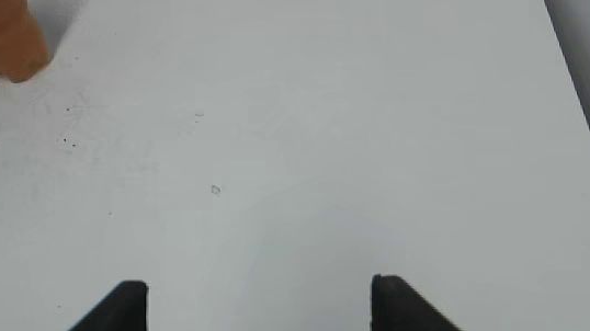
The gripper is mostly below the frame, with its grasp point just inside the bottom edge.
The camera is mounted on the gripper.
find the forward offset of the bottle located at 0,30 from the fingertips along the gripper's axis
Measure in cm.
about 35.4 centimeters
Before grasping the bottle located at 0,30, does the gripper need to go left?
yes
